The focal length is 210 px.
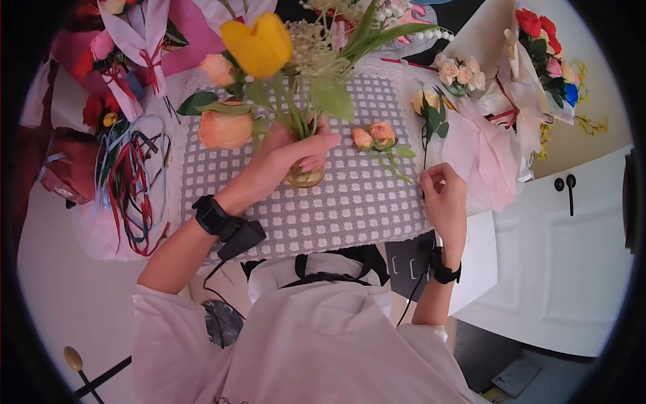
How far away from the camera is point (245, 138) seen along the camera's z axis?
15.6 cm

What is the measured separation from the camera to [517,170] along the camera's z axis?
0.41 m

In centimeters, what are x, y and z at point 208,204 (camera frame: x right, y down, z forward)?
(-13.7, 0.3, 21.8)

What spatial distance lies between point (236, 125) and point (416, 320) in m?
0.48

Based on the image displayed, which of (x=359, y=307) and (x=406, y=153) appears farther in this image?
(x=359, y=307)

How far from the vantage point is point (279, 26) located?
0.08 metres

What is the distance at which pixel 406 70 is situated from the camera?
1.297 feet

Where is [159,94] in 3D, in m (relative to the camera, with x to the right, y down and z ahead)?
(-0.284, -0.185, 0.235)

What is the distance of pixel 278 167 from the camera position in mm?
199

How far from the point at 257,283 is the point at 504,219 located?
1.05m

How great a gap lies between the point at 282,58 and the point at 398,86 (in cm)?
36.8

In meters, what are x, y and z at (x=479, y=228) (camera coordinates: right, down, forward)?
(0.707, 0.122, 0.740)

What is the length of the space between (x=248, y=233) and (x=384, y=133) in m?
0.25

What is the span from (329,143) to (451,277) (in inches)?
11.55

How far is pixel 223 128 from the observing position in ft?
0.44

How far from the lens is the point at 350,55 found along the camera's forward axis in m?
0.14

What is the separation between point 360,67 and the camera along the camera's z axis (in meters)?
0.38

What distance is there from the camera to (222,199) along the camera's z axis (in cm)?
22.4

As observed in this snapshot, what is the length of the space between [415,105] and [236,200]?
37.4 cm
